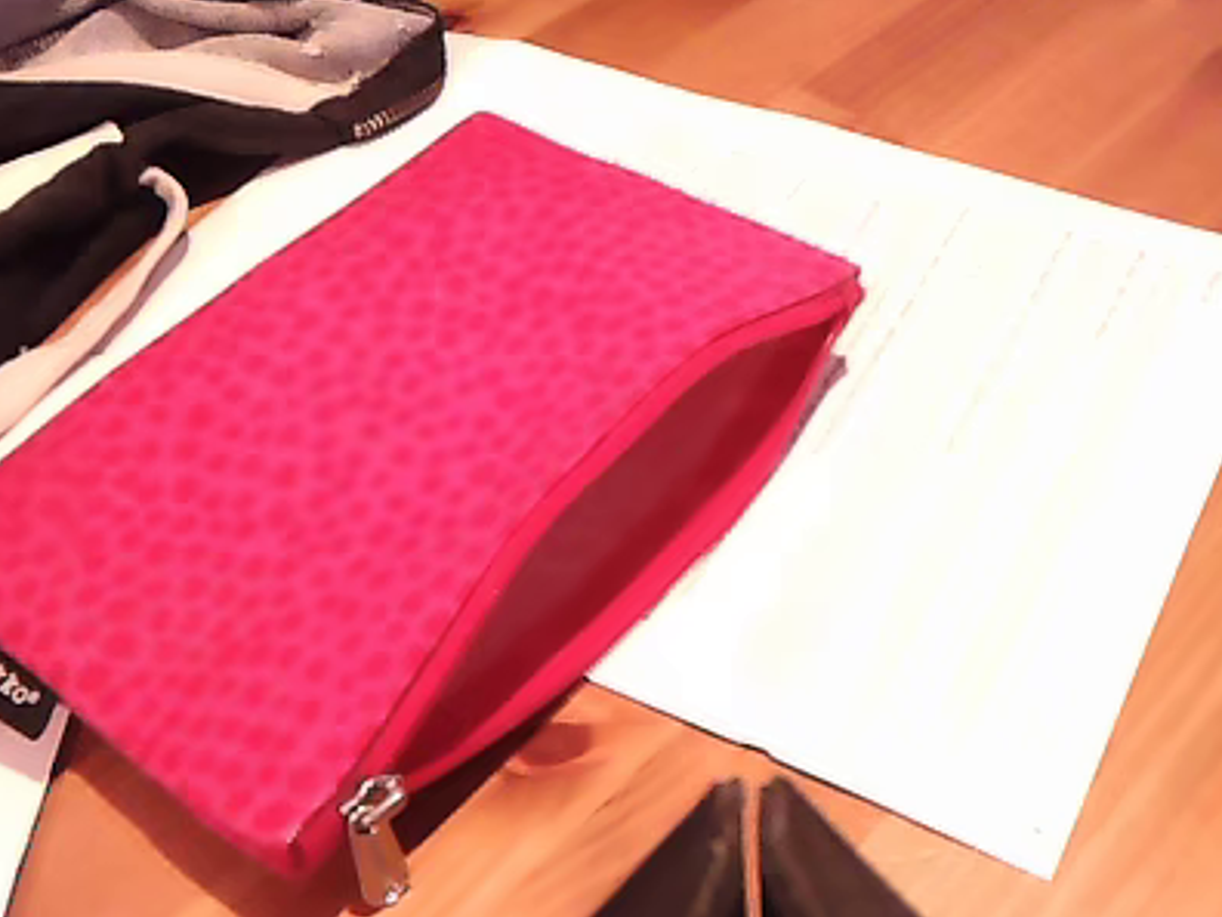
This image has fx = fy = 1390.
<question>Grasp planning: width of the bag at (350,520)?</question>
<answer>That'd be about 128 mm.</answer>
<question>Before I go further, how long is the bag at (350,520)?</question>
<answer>It measures roughly 184 mm.</answer>
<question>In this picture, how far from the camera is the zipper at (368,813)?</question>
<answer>Roughly 262 mm from the viewpoint.</answer>
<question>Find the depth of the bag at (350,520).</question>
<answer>Close to 297 mm.</answer>
